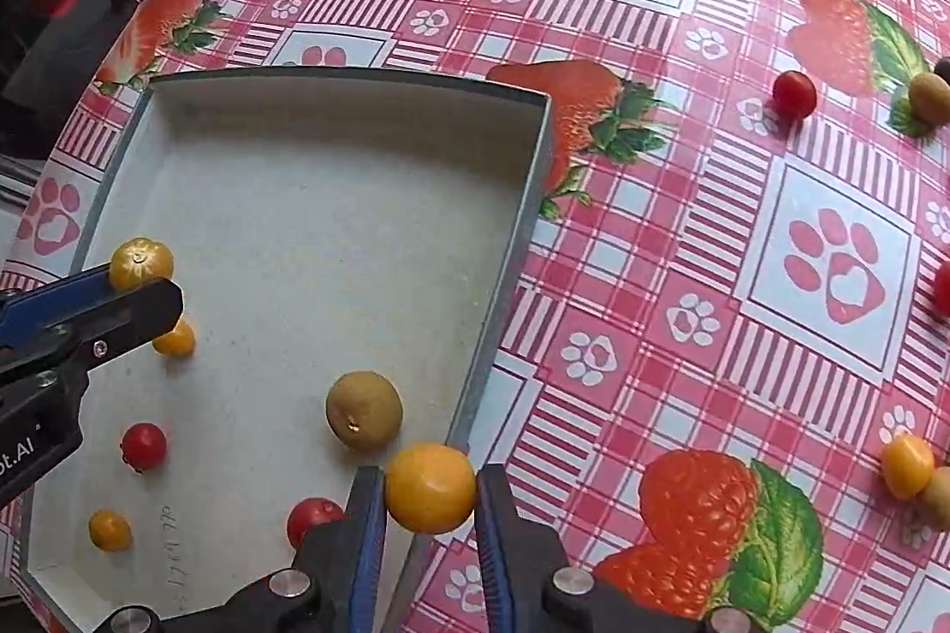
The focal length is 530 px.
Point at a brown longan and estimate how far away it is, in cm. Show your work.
Pixel: (363, 410)
Edge pixels: (364, 370), (364, 452)
Size in pixels = 452 - 370 = 82 px
Actual size ≈ 2.8 cm
Distance = focal length × actual size / size in pixels = 530 × 2.8 / 82 = 18.1 cm
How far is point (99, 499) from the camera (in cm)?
23.7
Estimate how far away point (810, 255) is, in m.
0.158
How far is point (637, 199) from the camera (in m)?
0.181
